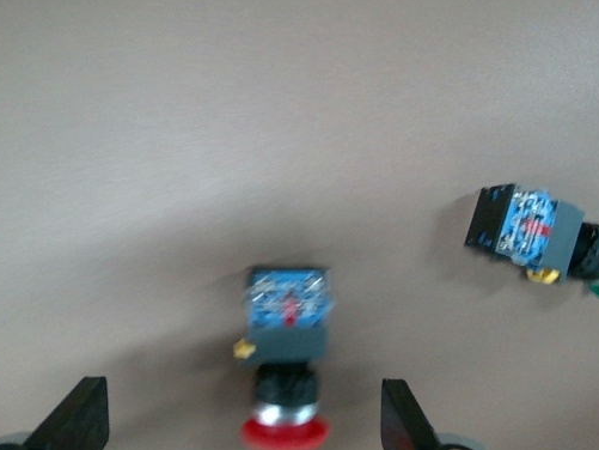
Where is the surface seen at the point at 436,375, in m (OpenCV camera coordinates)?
(0.071, 0.078, 0.246)

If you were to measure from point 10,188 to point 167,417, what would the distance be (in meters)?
0.129

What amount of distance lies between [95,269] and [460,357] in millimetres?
189

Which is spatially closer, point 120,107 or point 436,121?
point 120,107

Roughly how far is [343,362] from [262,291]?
0.066 meters

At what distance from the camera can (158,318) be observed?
0.217 m

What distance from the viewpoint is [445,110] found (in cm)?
24.3

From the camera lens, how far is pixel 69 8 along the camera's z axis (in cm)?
20.5

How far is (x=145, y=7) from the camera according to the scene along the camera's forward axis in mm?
212

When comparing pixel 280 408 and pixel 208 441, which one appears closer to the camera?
pixel 280 408

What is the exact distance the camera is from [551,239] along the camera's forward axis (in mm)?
224

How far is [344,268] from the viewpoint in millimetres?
235

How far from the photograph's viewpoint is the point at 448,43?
0.242 meters

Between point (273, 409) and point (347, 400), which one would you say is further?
point (347, 400)

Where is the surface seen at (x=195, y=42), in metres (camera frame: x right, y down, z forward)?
(-0.050, -0.087, 0.217)

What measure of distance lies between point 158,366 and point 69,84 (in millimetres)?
138

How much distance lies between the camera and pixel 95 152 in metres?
0.209

